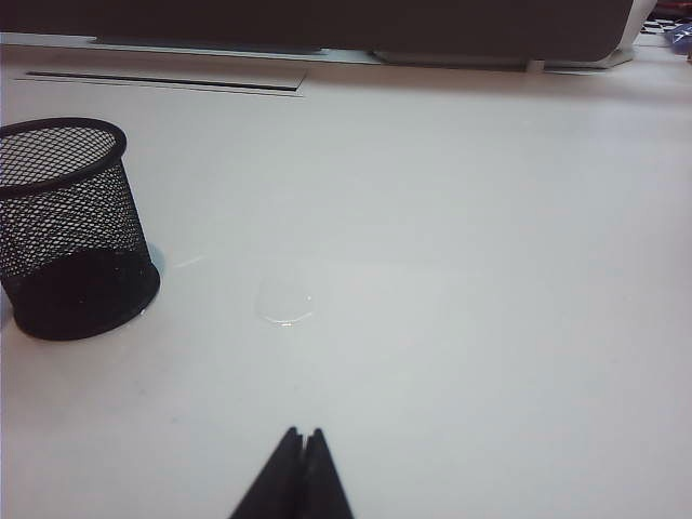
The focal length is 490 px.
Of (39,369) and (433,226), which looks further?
(433,226)

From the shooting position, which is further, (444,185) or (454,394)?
(444,185)

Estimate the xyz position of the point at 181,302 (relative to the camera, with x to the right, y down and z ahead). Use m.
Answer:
(-0.107, 0.028, 0.308)

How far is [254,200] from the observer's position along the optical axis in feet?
1.348

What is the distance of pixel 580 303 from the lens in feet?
1.035

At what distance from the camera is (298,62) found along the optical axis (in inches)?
29.00

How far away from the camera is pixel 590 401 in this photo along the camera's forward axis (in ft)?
0.835

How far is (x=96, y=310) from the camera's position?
28.2cm

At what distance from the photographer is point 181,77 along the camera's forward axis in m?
0.669

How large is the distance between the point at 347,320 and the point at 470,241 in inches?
5.01

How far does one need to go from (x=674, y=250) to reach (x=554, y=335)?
0.491 feet

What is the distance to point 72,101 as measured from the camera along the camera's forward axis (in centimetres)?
58.9

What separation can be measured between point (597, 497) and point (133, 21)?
0.825 meters

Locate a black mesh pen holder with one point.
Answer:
[71,234]

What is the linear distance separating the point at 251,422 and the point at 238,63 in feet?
2.032

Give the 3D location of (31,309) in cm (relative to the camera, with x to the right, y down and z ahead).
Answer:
(-17.7, 2.9, 27.3)

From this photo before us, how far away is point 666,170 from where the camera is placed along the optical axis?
47.3cm

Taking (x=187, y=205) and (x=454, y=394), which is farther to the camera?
(x=187, y=205)
